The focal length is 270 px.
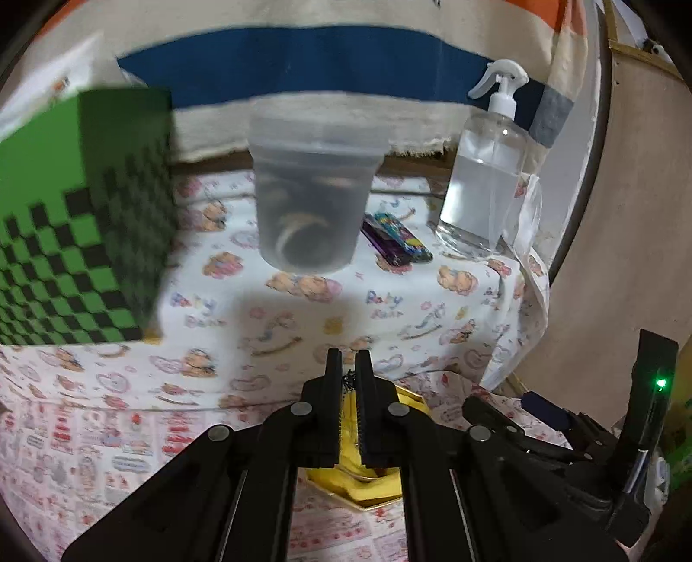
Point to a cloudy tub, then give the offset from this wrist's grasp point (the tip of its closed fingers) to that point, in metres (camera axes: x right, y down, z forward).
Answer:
[309, 190], offset (-0.020, -0.093, 0.020)

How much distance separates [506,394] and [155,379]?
0.465m

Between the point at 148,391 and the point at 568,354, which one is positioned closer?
the point at 148,391

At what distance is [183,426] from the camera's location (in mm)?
195

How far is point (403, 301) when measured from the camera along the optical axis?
0.666ft

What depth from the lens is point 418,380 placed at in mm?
288

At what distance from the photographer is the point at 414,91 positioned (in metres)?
0.173

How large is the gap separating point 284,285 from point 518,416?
315 mm

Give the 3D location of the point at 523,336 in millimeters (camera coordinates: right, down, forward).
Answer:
(258, 70, 315)

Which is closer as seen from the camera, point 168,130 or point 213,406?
point 168,130

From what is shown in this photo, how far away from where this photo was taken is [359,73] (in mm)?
162

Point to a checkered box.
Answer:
(82, 216)

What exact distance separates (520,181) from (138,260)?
35.2cm

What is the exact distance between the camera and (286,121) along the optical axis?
12.0cm

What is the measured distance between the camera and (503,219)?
9.76 inches

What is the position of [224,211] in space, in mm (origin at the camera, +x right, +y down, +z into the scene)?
(-112, -72, 222)

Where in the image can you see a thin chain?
(347, 383)

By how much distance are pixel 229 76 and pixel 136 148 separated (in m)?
0.097

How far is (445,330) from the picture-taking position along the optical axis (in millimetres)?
256

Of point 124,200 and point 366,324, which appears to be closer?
point 124,200
